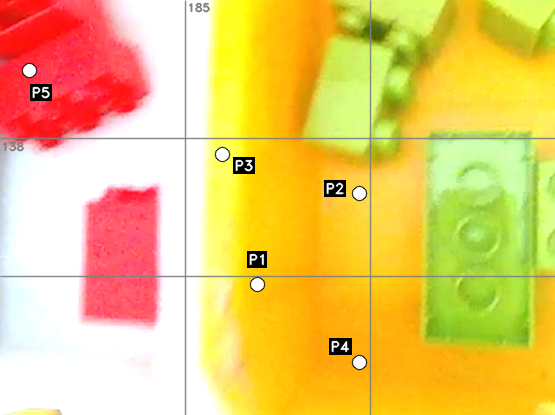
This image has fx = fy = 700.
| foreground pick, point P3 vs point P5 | Point P3. |
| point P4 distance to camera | 224 mm. |
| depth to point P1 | 170 mm. |
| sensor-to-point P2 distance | 227 mm. |
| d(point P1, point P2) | 68 mm. |
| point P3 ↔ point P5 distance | 101 mm. |
